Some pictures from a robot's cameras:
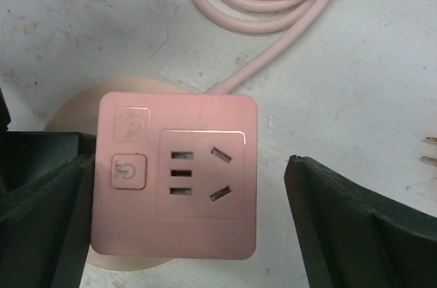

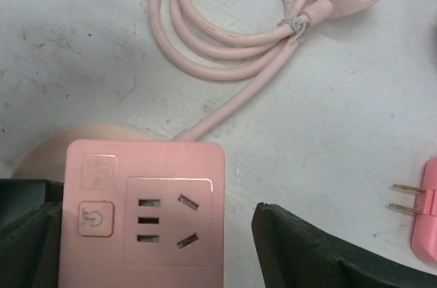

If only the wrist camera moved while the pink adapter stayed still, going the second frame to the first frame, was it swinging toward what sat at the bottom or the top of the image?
the bottom
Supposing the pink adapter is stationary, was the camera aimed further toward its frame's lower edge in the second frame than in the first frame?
no
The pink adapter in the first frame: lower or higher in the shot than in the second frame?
higher
